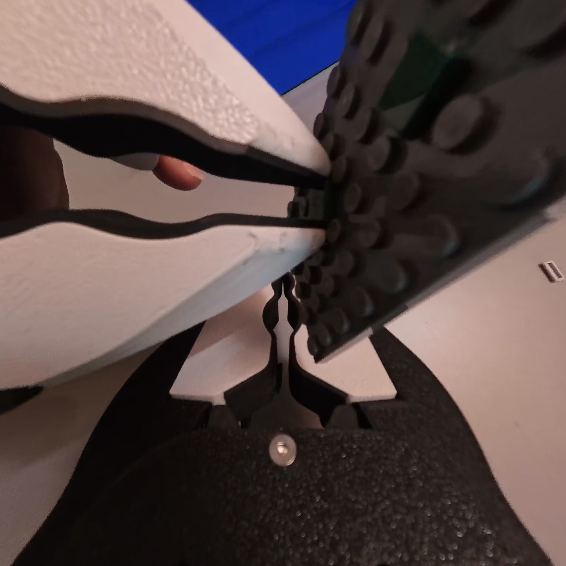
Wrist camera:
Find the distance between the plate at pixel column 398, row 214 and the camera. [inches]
about 1.3 in
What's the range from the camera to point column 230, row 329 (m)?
about 0.084 m
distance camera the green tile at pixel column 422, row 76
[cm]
about 2.7 cm
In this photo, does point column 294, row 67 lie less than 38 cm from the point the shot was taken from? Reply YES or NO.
YES
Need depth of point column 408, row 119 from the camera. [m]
about 0.029 m
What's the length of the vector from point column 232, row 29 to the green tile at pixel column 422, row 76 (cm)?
about 22.4 cm
